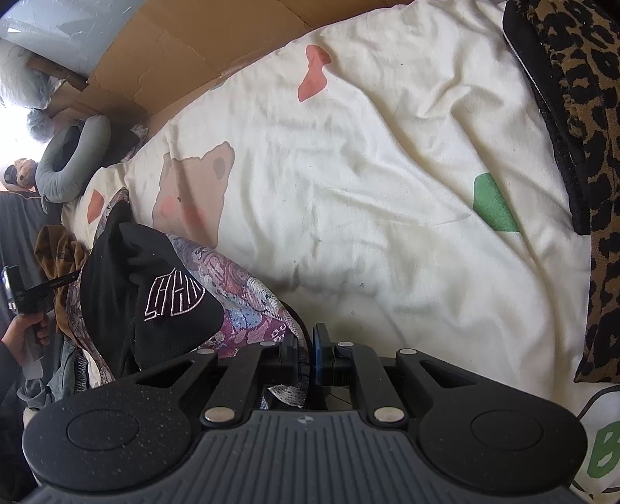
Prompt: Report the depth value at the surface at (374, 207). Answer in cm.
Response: approx. 20.0 cm

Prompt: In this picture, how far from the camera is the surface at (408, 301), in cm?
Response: approx. 17.0 cm

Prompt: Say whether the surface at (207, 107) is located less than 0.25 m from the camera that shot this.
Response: no

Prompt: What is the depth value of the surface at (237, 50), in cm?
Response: approx. 36.1 cm

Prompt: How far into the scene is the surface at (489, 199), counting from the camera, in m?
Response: approx. 0.146 m

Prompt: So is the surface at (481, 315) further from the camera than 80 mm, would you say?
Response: yes

